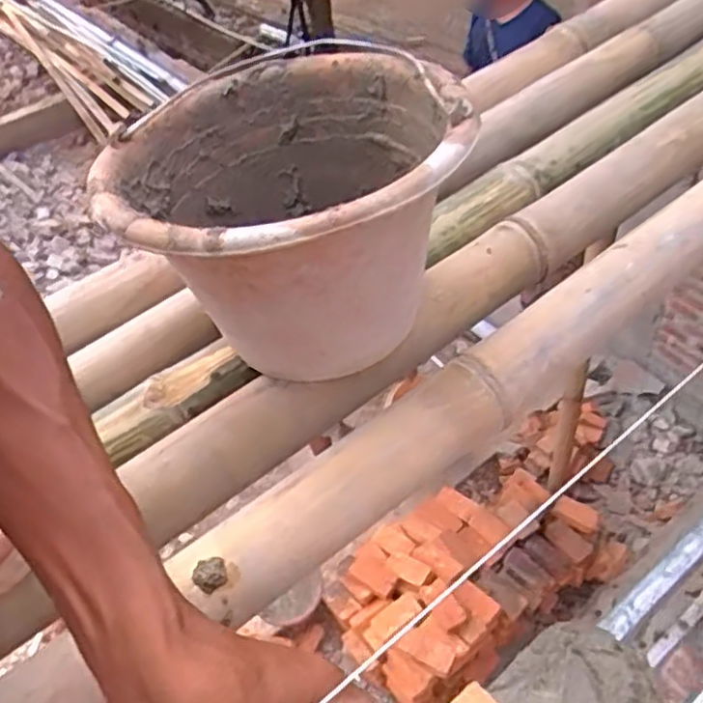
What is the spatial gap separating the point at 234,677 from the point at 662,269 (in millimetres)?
463

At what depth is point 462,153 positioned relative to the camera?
0.401 m

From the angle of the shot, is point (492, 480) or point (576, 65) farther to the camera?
point (492, 480)

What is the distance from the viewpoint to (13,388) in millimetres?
314

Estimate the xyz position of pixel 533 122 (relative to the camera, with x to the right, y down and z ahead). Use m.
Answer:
(0.196, -0.247, 0.755)

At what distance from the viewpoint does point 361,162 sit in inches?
21.84

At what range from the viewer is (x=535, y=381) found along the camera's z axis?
51.8 centimetres

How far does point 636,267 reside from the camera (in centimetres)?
57.8

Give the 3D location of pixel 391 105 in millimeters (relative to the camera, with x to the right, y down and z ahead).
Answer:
(30, -183, 522)

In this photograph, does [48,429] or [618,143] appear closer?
[48,429]

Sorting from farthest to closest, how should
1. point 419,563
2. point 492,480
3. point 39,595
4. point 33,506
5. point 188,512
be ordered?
point 492,480 > point 419,563 > point 188,512 > point 39,595 > point 33,506

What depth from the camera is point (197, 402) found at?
0.537 meters

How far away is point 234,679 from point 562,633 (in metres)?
0.200

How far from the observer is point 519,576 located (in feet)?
7.237

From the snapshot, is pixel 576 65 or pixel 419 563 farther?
pixel 419 563

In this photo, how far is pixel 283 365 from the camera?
1.593 ft

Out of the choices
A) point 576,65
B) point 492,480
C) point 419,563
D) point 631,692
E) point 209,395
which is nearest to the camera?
point 631,692

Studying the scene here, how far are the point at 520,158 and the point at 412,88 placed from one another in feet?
0.719

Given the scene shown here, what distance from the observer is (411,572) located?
220.6 cm

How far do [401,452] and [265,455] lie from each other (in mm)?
105

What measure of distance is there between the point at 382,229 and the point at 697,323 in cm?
255.2

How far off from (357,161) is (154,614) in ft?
1.245

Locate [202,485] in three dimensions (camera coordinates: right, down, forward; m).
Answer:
(-0.106, 0.095, 0.497)
